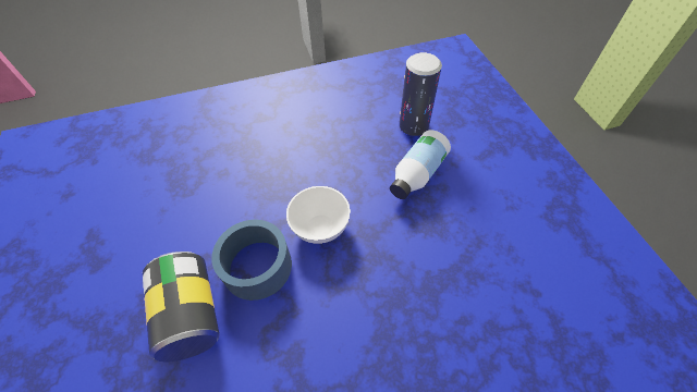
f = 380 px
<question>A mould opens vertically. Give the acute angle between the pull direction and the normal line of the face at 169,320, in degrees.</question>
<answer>3</answer>
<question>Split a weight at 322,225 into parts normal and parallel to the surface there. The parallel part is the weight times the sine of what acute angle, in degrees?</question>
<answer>0</answer>
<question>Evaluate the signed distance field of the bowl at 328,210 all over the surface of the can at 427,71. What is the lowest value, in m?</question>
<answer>0.19</answer>
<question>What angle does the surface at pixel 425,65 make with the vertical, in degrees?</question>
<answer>89</answer>
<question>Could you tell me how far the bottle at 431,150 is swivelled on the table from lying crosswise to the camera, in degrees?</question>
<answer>55</answer>
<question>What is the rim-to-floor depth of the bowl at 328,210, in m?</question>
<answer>0.04</answer>
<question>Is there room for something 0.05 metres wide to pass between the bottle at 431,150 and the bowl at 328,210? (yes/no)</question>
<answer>yes</answer>
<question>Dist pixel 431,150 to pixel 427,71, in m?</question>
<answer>0.12</answer>
